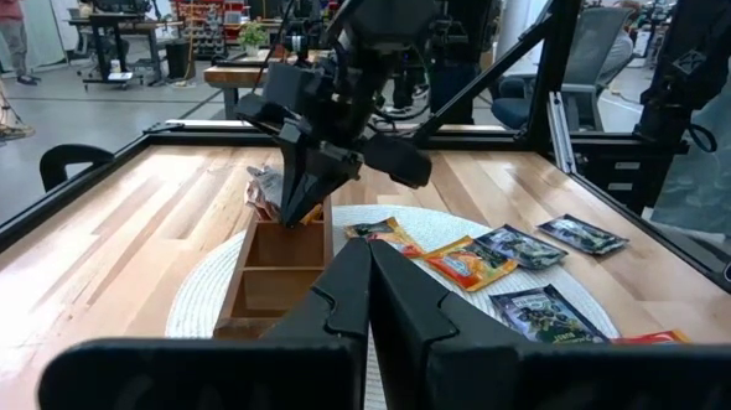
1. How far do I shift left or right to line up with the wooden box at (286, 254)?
Left 5.9 centimetres.
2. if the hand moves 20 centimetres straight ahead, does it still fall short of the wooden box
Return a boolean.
True
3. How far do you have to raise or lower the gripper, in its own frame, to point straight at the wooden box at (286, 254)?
Down 13.1 centimetres.
